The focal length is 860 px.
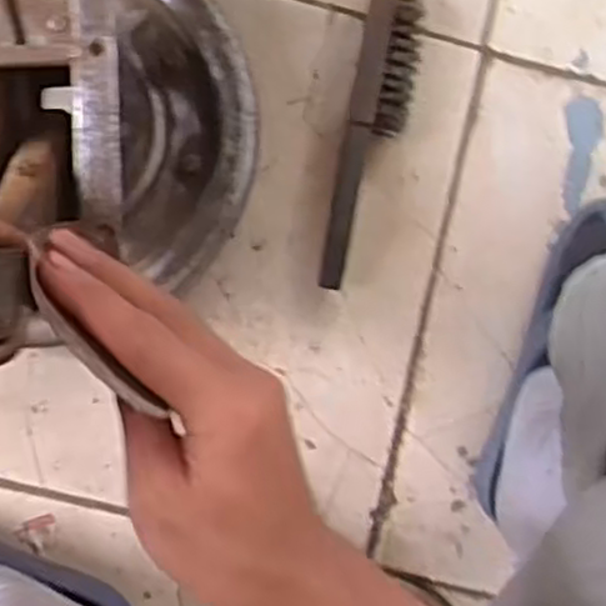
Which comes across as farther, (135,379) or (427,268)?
(427,268)

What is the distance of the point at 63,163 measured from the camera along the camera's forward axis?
49.2 cm

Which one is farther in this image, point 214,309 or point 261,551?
point 214,309

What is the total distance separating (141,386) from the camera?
0.304 metres

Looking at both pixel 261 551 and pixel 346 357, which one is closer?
pixel 261 551

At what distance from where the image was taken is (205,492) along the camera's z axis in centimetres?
31.3

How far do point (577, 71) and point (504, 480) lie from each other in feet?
1.039

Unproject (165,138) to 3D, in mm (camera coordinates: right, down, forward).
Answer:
(-101, -120, 620)

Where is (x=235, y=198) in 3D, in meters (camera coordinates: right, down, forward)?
(-0.048, -0.075, 0.611)

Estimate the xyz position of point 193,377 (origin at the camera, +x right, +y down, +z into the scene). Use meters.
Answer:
(-0.037, 0.024, 0.301)

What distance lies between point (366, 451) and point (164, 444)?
0.371 metres

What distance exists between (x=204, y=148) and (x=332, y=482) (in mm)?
266

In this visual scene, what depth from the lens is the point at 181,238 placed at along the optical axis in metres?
0.613

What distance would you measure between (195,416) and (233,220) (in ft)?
1.065

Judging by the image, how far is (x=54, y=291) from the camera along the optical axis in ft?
0.975

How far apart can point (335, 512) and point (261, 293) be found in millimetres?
170

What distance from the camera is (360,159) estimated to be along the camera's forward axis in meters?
0.629

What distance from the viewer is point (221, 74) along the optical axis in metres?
0.605

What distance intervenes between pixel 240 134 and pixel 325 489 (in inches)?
10.65

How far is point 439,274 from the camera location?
2.206 feet

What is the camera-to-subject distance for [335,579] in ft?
1.105
